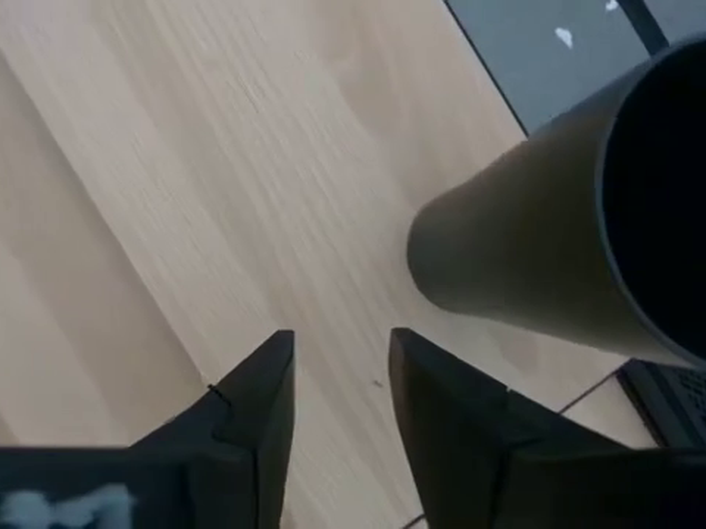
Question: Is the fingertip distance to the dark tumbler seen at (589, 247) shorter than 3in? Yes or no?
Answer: yes

